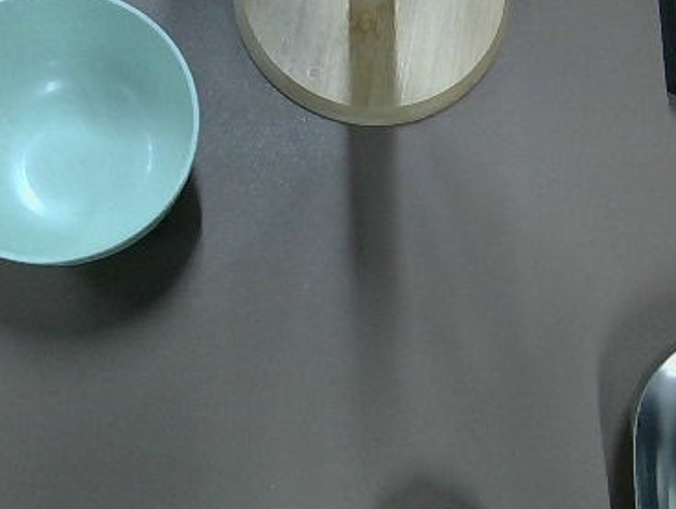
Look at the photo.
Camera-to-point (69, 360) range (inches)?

16.5 in.

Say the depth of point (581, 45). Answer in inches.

19.0 in.

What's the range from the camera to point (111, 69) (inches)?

17.1 in.

